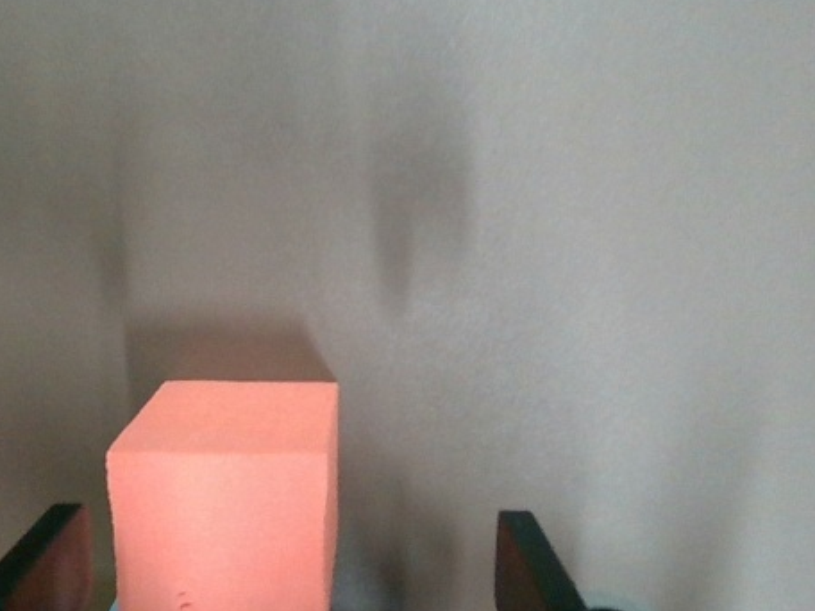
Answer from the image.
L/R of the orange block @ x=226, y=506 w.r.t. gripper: left
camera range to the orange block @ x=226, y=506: 18.7 cm
